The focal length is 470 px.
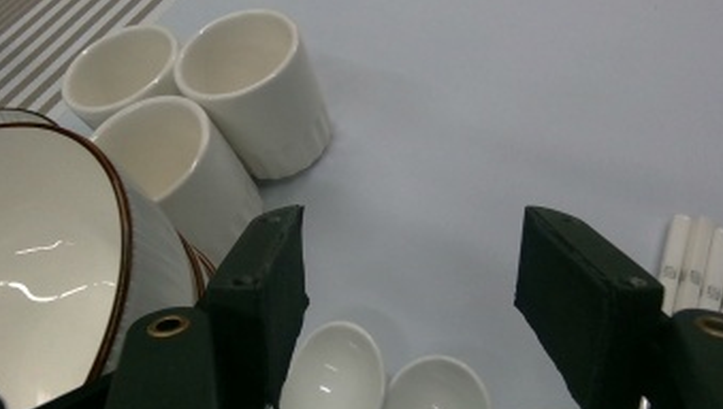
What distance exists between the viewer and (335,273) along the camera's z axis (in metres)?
0.228

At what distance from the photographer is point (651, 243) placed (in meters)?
0.200

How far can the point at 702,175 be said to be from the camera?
21.1cm

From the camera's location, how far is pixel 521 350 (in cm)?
19.0

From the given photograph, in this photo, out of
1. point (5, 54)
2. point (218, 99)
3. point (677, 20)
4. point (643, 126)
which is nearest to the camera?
point (218, 99)

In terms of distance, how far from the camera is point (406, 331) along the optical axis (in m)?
0.205

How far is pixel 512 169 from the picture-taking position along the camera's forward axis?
23.6cm

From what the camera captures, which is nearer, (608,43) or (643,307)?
(643,307)

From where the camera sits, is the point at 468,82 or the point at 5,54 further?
the point at 5,54

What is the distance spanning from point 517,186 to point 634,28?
0.130 meters

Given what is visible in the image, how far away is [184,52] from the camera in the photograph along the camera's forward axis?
9.15 inches

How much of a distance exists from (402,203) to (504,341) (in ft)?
0.278

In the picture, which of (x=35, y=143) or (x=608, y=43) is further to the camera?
(x=608, y=43)

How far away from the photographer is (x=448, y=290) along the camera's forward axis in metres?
0.210

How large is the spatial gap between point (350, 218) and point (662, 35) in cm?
20.6

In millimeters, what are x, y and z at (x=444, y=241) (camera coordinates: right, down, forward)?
(40, 18, 224)

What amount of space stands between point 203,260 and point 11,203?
0.061 metres

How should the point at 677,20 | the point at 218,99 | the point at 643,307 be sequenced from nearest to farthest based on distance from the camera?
the point at 643,307 < the point at 218,99 < the point at 677,20

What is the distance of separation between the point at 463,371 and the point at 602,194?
0.371 ft

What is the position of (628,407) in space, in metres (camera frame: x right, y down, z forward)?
(0.042, 0.032, 0.071)

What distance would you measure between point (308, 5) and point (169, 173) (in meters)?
0.178

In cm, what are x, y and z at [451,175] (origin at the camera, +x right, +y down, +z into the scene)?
(4.7, -1.5, 24.2)

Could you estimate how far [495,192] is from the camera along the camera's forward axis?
0.758 ft
